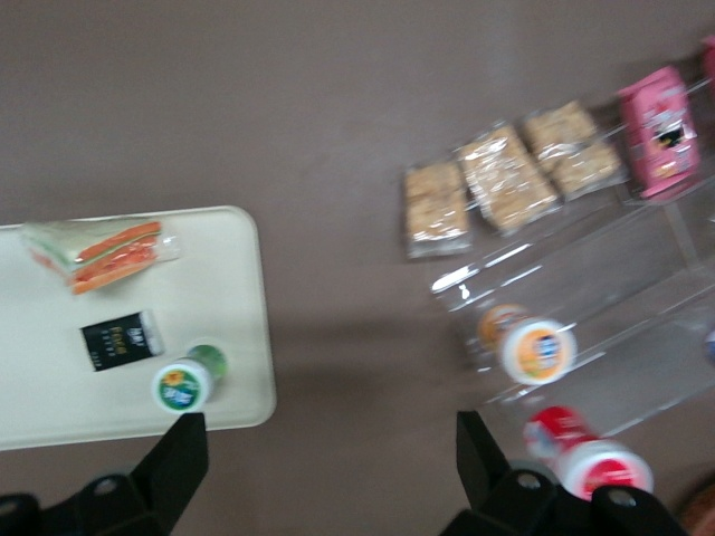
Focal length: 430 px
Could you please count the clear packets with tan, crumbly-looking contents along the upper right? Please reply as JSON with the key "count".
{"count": 3}
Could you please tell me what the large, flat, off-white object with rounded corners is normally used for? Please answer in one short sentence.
It is normally used for holding or carrying food and other small items.
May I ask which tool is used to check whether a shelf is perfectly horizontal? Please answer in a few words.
A spirit level
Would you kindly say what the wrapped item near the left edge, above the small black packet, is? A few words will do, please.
A sandwich in clear wrapping
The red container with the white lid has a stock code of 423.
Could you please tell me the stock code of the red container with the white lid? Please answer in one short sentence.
The stock code of the red container is 423.
the spot at pixel (491,495) or the spot at pixel (170,400) nearer to camera
The spot at pixel (491,495).
